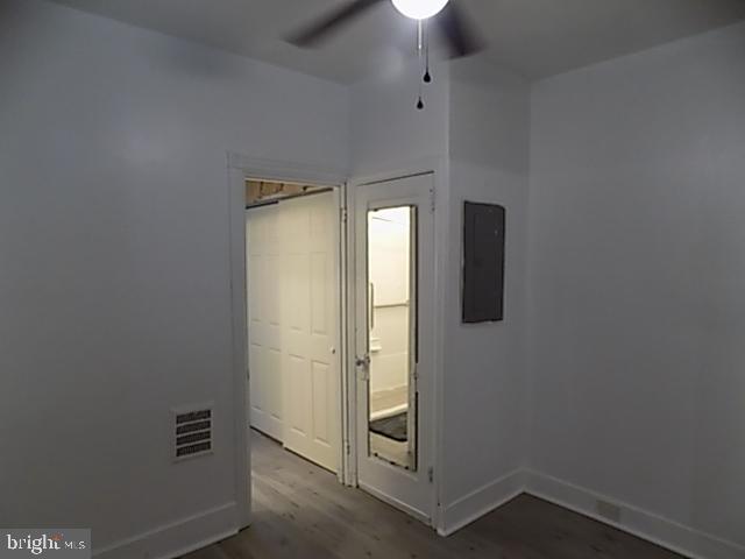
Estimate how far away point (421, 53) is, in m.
1.421
